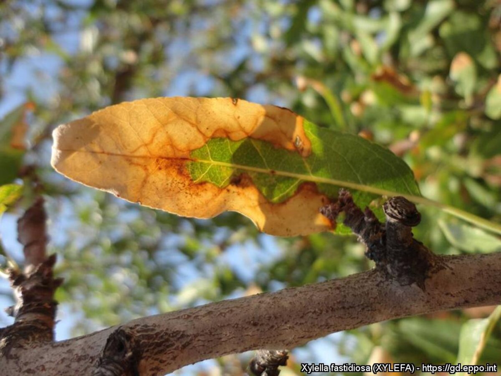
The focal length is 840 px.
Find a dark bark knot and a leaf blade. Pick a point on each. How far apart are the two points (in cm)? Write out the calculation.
Dark bark knot: at (388, 238), depth ≈ 13.3 cm
Leaf blade: at (227, 140), depth ≈ 14.8 cm
Difference in the image plane ≈ 3.1 cm
Depth difference = 14.8 - 13.3 = 1.5 cm
Distance = sqrt(difference in the image plane^2 + depth difference^2) = sqrt(3.1^2 + 1.5^2) = 3.4 cm
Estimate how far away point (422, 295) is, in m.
0.13
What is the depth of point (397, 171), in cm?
16.1
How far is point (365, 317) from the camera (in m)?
0.13
